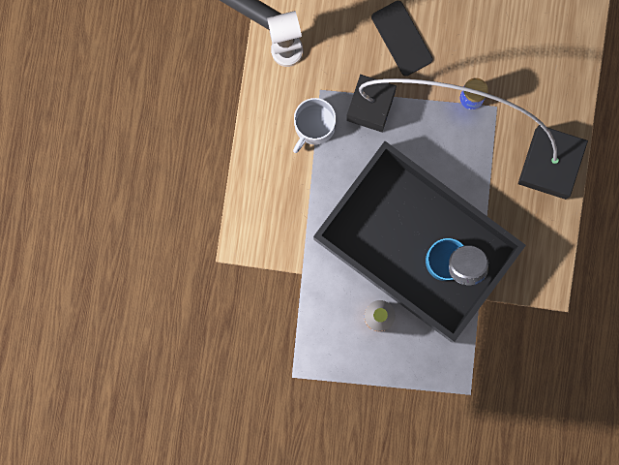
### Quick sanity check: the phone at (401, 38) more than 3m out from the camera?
yes

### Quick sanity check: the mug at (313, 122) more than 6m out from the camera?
no

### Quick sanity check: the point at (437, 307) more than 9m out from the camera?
no

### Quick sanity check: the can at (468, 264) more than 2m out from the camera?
yes

